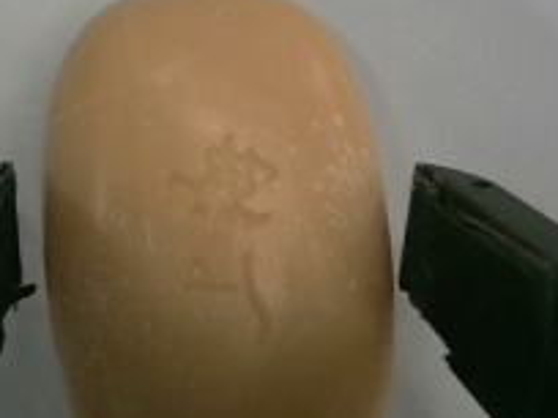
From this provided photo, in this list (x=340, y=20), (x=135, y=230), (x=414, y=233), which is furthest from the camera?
(x=340, y=20)

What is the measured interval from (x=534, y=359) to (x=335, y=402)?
24mm

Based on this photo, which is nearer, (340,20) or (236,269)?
(236,269)

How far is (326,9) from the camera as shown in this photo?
0.414 ft

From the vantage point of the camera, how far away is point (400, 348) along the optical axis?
0.126 meters

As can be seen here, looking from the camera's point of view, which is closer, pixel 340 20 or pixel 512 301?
pixel 512 301

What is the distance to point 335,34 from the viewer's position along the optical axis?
0.415 feet

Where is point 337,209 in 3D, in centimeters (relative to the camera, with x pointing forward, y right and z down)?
(8.4, 0.7, 0.0)

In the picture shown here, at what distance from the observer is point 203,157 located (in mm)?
78

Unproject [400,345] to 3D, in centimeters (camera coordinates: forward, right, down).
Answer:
(12.6, 2.3, 2.7)

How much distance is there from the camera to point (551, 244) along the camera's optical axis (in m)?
0.078

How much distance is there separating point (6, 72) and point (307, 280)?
0.248 ft

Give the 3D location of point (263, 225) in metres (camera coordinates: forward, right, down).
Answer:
(0.079, -0.002, 0.002)

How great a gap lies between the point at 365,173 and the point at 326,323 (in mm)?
22

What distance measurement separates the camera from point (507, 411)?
80 mm

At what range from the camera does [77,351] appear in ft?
0.262

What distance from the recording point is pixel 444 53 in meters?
0.131

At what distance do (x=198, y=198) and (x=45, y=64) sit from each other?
5.8cm

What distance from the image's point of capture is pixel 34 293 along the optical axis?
9.6cm

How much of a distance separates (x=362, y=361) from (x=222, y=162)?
0.033 m

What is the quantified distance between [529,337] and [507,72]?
0.075m

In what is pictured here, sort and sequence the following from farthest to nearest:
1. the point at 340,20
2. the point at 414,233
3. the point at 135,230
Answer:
the point at 340,20 → the point at 414,233 → the point at 135,230

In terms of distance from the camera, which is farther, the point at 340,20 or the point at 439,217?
the point at 340,20
